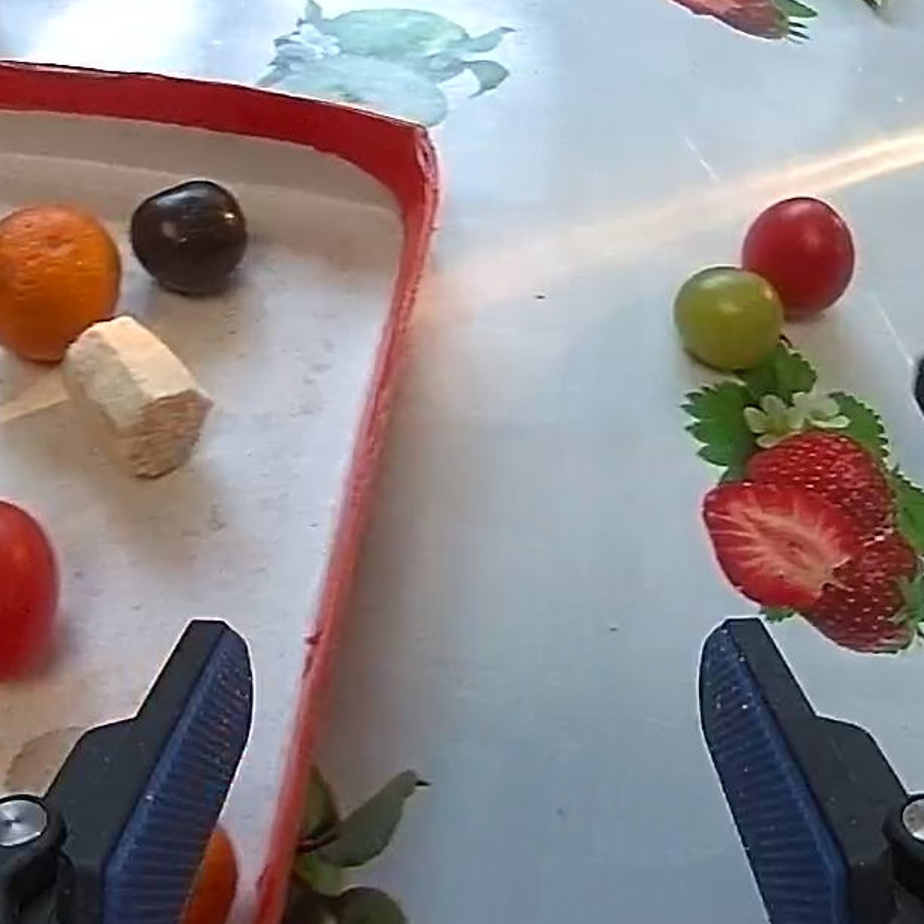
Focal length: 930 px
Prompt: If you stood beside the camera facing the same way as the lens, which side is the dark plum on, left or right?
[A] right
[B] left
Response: B

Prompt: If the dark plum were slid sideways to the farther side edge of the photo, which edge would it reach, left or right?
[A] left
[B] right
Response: B

